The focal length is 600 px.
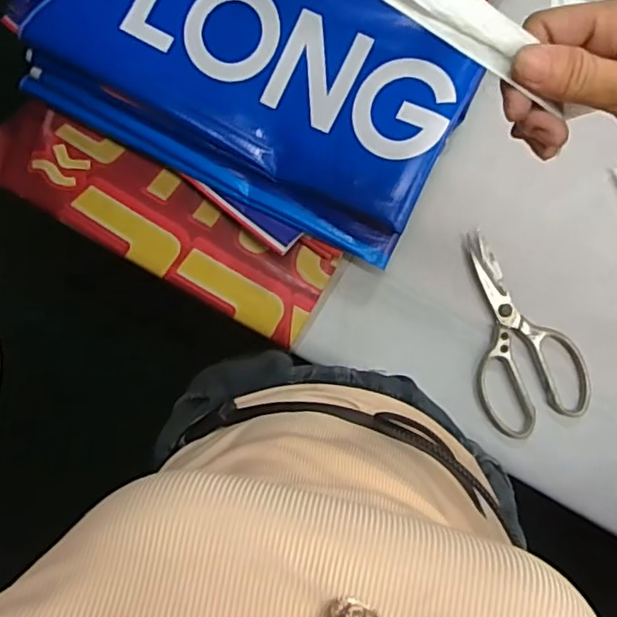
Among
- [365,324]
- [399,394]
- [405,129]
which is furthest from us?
[365,324]

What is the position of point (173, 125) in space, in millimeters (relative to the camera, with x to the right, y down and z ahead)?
(-129, -174, 569)

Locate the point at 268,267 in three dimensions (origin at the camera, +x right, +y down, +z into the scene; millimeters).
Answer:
(-40, -41, 597)

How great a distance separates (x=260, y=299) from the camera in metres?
0.598

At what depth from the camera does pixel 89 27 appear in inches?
22.01

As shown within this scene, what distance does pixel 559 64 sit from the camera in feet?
0.789

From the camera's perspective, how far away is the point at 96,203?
59.7 centimetres

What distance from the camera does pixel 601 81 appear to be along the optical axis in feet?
0.782

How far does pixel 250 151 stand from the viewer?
565 mm

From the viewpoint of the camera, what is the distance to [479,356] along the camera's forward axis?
0.589 meters

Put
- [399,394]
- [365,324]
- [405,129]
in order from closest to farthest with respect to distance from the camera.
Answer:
[399,394], [405,129], [365,324]

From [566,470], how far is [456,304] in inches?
7.77

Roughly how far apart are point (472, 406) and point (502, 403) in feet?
0.098

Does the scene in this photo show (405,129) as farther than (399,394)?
Yes

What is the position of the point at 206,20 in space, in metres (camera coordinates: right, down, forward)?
(-0.097, -0.273, 0.567)

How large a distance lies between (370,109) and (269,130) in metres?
0.096

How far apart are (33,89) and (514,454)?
58.9cm

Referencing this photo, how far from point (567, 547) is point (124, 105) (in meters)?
0.637

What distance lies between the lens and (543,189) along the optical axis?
1.938 ft

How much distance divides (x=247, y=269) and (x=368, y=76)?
215mm

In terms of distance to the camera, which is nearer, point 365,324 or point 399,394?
point 399,394

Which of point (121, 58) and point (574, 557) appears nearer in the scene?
point (121, 58)

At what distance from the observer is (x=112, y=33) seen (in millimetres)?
561
